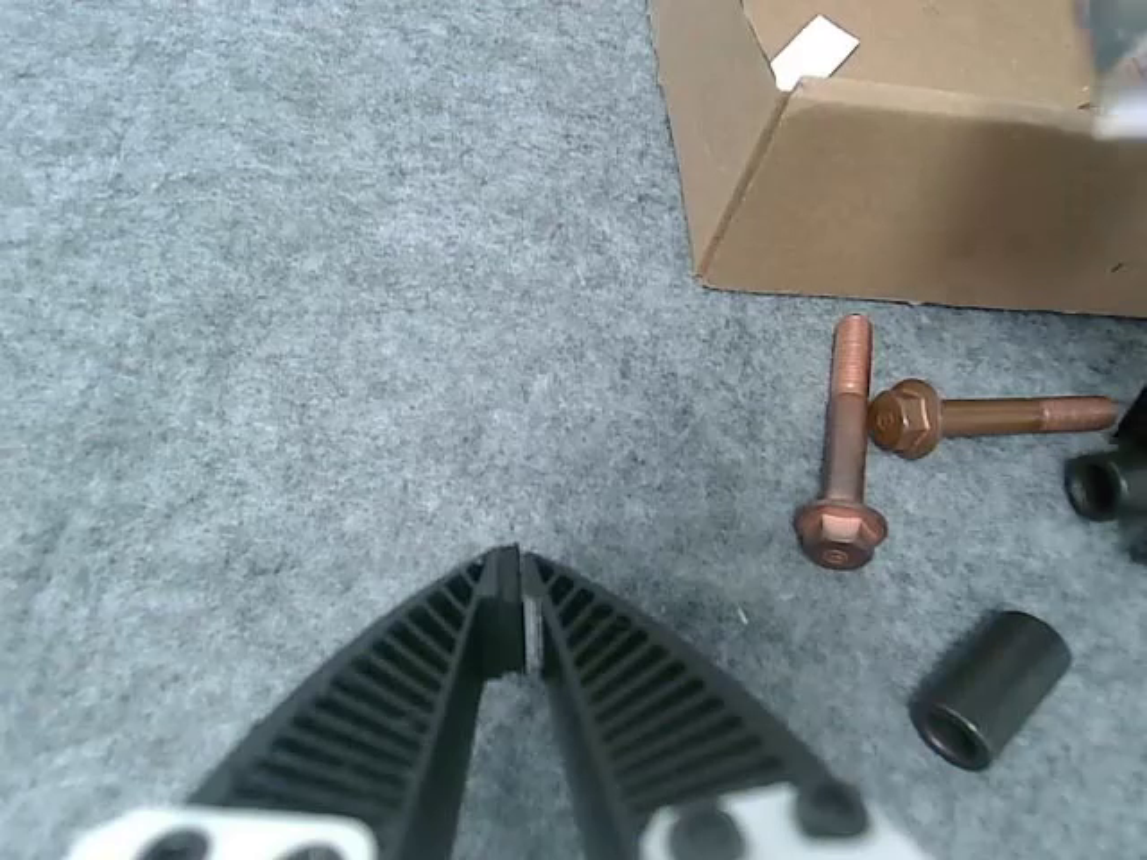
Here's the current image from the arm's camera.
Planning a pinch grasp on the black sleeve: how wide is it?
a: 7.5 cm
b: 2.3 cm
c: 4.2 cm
b

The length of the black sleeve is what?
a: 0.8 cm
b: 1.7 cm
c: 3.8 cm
c

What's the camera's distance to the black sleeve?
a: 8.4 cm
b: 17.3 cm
b

